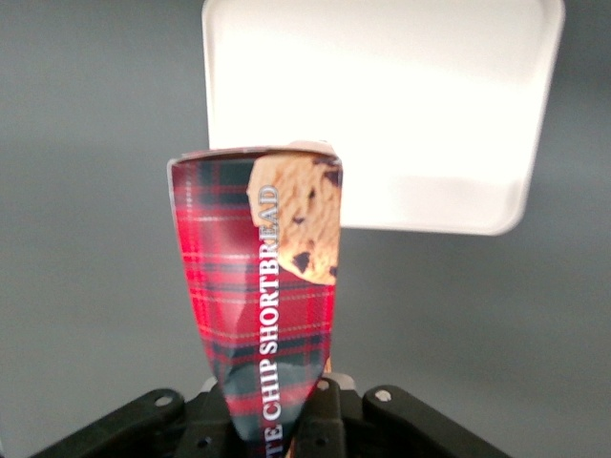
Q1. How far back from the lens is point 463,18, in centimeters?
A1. 36.8 cm

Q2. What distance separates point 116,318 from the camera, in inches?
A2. 20.7 in

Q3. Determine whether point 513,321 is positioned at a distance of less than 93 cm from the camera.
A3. Yes

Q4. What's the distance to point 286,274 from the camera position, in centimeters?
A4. 9.1 cm

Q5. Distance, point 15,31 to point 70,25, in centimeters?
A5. 6.7 cm

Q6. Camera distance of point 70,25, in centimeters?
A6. 41.1 cm

